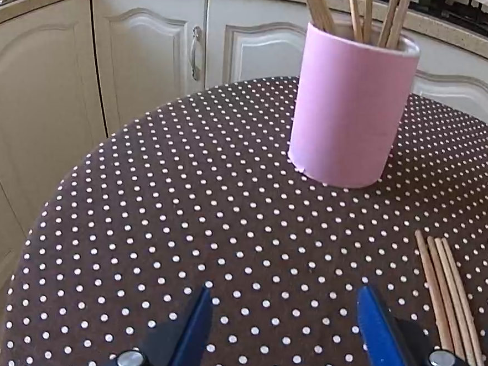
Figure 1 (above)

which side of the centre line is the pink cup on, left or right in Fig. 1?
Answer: right
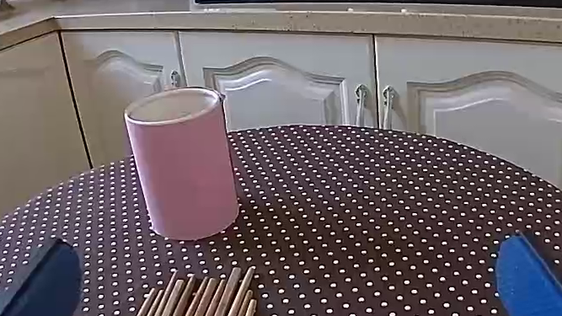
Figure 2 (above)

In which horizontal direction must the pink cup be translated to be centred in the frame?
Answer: right
